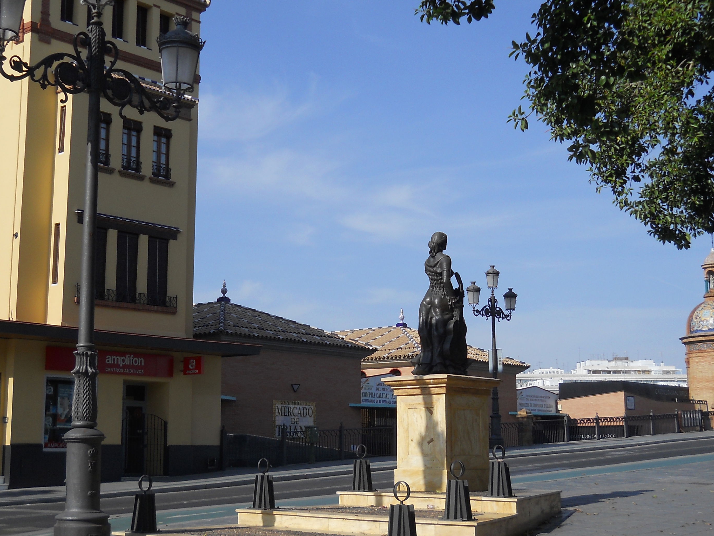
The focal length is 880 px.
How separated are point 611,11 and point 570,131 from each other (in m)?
2.80

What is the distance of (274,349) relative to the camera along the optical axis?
33.4 meters

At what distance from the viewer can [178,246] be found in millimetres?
27799

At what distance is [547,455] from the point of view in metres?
30.5

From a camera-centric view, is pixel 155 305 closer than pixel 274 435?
Yes

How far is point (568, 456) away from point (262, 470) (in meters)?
10.2

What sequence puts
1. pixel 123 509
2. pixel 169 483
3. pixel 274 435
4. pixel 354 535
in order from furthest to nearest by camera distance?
pixel 274 435, pixel 169 483, pixel 123 509, pixel 354 535

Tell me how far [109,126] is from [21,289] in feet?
18.5

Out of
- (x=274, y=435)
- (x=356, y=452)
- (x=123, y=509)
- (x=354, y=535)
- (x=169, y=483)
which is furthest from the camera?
(x=274, y=435)

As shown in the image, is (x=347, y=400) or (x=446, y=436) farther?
(x=347, y=400)

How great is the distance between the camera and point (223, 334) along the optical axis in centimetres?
3166

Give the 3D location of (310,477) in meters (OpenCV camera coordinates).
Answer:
(-1.30, 5.89, 24.59)

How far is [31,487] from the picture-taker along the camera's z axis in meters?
23.2

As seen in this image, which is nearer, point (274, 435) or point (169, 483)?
point (169, 483)

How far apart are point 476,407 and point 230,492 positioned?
31.7ft

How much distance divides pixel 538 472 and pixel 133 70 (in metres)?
17.0

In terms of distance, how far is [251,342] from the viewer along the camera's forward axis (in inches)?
1283

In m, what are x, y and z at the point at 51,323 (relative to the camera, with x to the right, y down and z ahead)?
(-8.62, 1.57, 24.38)

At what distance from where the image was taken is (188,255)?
1105 inches

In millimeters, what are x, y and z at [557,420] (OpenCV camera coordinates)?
(10217, 7841, 45763)

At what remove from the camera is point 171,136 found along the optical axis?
92.0ft

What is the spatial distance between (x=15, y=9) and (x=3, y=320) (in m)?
14.5

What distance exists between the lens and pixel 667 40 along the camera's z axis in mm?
11200
